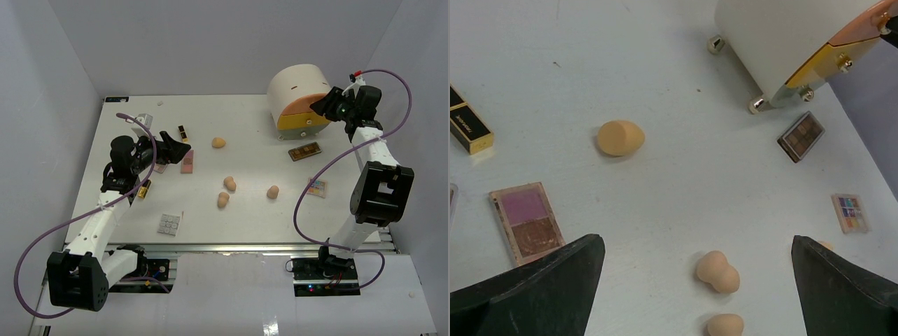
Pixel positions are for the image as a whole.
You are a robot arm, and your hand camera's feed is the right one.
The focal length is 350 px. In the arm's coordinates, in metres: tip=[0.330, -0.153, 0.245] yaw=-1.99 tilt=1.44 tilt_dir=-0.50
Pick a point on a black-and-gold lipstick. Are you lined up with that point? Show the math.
Black-and-gold lipstick: pixel (461, 123)
Going straight down, the gripper lands at: (573, 328)
Error right in the picture: about -0.138 m
Error up in the picture: about 0.158 m
Picture right, in the arm's axes = (cos(yaw), sin(yaw)) = (cos(-1.99), sin(-1.99)) = (-0.407, -0.913)
Picture up, in the arm's axes = (-sin(yaw), cos(yaw)) = (0.913, -0.407)
Move = error right * picture right + error up * picture up = -0.138 * (-0.407, -0.913) + 0.158 * (0.913, -0.407) = (0.200, 0.062) m
Goal = tip + move = (0.330, -0.153) + (0.200, 0.062) = (0.530, -0.091) m
Length of the move = sqrt(0.200^2 + 0.062^2) = 0.209 m
Lined up (within 0.02 m)? 0.209 >= 0.02, so no
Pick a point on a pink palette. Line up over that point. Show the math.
Pink palette: pixel (527, 221)
Going straight down, the gripper lands at: (573, 328)
Error right in the picture: about -0.062 m
Error up in the picture: about 0.088 m
Picture right, in the arm's axes = (cos(yaw), sin(yaw)) = (cos(-1.99), sin(-1.99)) = (-0.407, -0.913)
Picture up, in the arm's axes = (-sin(yaw), cos(yaw)) = (0.913, -0.407)
Move = error right * picture right + error up * picture up = -0.062 * (-0.407, -0.913) + 0.088 * (0.913, -0.407) = (0.106, 0.021) m
Goal = tip + move = (0.330, -0.153) + (0.106, 0.021) = (0.436, -0.132) m
Length of the move = sqrt(0.106^2 + 0.021^2) = 0.108 m
Already lined up (within 0.02 m)? 0.108 >= 0.02, so no
